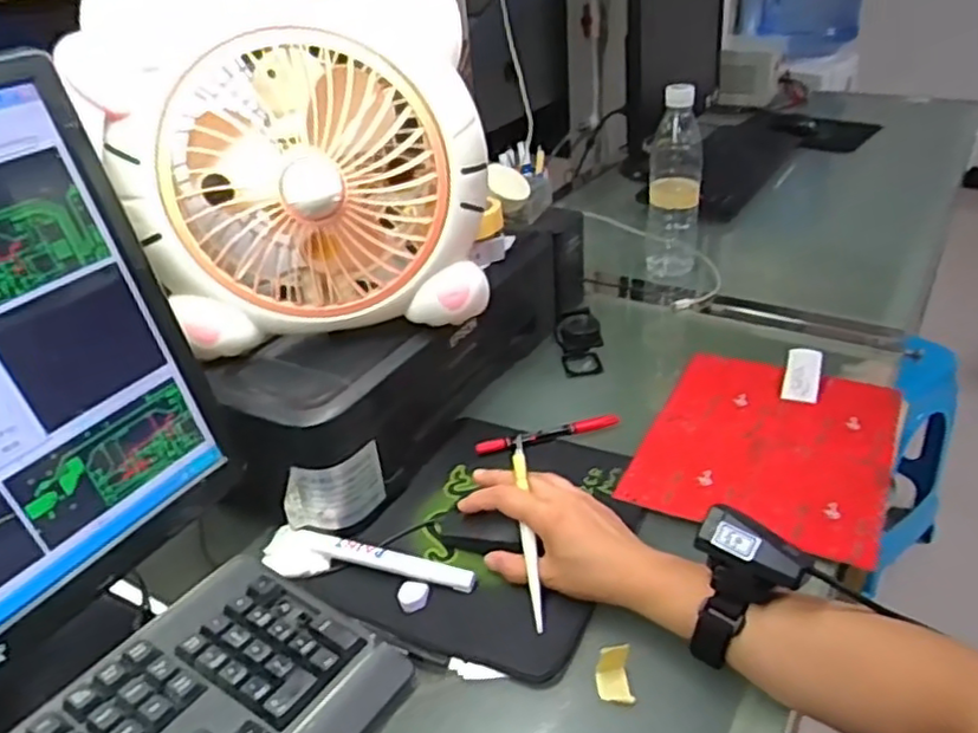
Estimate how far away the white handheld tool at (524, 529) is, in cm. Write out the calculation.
Edge pixels: (515, 438), (541, 633)
Actual size parallel to the image plane ≈ 14.5 cm
Size in the image = sqrt((541 - 515)^2 + (633 - 438)^2) = 197 px
Focal length ≈ 750 px
Distance from the camera = focal length * actual size / size in the image = 750 * 14.5 / 197 = 55.2 cm
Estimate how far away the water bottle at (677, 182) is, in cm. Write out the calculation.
Edge pixels: (679, 83), (670, 279)
Actual size parallel to the image plane ≈ 25.7 cm
Size in the image = sqrt((679 - 670)^2 + (279 - 83)^2) = 196 px
Distance from the camera = focal length * actual size / size in the image = 750 * 25.7 / 196 = 98.3 cm
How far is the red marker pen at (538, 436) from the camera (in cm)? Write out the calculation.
Edge pixels: (475, 450), (619, 419)
Actual size parallel to the image plane ≈ 13.9 cm
Size in the image = sqrt((619 - 475)^2 + (450 - 419)^2) = 147 px
Distance from the camera = focal length * actual size / size in the image = 750 * 13.9 / 147 = 70.9 cm
